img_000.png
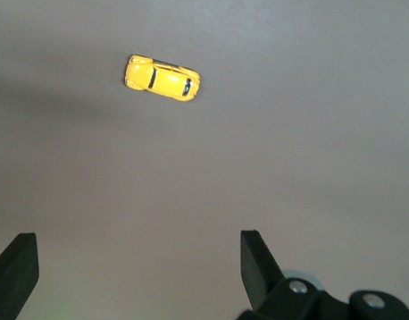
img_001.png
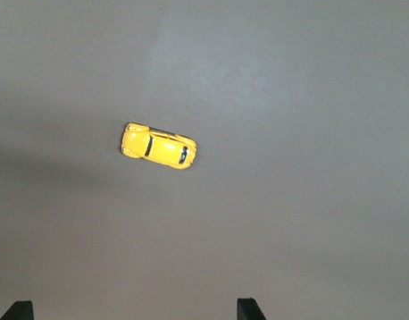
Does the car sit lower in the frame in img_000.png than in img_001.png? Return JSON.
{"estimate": "no"}
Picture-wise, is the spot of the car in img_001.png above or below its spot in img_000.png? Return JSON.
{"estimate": "below"}
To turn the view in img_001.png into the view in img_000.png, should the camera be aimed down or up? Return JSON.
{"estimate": "down"}
